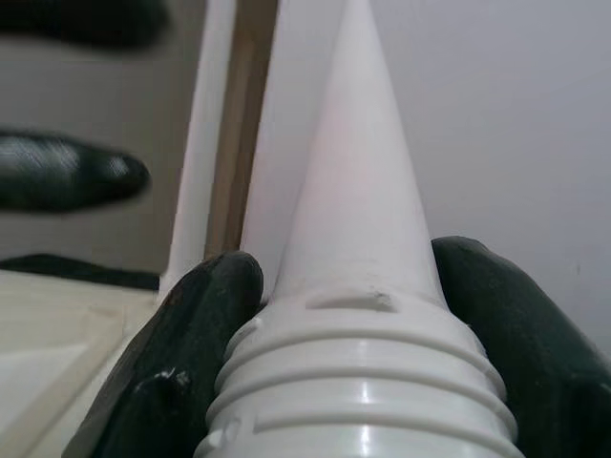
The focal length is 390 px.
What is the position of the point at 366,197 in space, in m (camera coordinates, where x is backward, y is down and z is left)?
(-0.078, -0.005, -0.012)

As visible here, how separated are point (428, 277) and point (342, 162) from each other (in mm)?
31

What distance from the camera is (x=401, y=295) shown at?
62mm

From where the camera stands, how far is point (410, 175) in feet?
0.300

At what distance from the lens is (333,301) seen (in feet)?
0.200

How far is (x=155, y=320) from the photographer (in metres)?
0.066

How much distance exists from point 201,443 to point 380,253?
0.042 meters

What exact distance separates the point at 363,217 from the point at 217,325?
3.4 cm

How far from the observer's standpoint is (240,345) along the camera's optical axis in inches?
2.47

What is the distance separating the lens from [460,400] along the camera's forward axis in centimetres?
5.6

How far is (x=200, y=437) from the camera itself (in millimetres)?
60

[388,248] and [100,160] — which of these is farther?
[100,160]

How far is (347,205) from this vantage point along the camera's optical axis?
3.03 inches

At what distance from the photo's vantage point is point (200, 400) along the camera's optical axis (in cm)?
6.0

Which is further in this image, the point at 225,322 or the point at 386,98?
the point at 386,98

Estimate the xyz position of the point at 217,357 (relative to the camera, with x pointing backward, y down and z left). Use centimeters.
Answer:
(-6.5, 2.3, 1.5)

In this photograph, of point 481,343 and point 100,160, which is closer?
point 481,343

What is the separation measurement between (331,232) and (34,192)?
3.14 inches

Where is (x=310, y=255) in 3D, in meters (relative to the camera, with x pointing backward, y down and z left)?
(-0.072, 0.006, -0.001)

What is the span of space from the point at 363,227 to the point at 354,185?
11 millimetres
